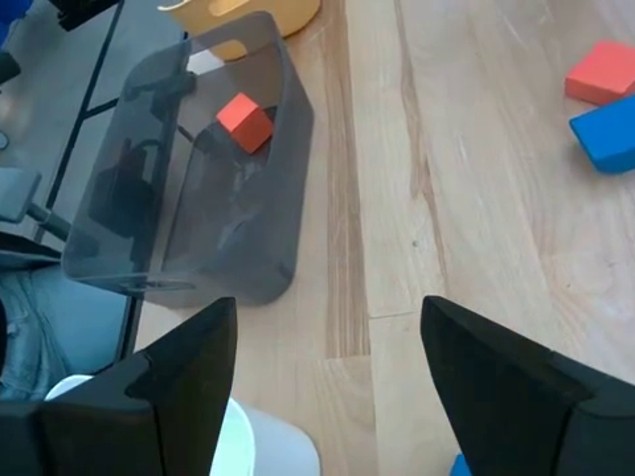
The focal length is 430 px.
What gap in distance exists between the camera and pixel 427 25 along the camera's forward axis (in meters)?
0.337

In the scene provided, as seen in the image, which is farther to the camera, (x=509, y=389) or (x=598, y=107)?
(x=598, y=107)

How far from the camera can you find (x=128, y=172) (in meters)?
0.339

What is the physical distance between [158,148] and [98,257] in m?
0.125

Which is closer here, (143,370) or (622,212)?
(143,370)

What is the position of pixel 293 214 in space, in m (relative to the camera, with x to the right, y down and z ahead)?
(-0.017, -0.016, 0.290)

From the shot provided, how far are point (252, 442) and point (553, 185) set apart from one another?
0.204 meters

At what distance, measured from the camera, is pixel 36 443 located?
1.34 inches

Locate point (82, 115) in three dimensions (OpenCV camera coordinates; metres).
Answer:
(-1.273, -0.663, 2.226)

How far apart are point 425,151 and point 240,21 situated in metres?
0.157

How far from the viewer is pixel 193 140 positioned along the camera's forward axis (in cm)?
39.2

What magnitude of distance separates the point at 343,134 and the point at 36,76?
3246 millimetres

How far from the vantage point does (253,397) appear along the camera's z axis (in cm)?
25.7

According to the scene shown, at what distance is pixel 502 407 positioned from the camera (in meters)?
0.074

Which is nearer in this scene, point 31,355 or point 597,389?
point 597,389

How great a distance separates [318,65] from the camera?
0.371 meters

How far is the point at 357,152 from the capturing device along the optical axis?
1.018 feet
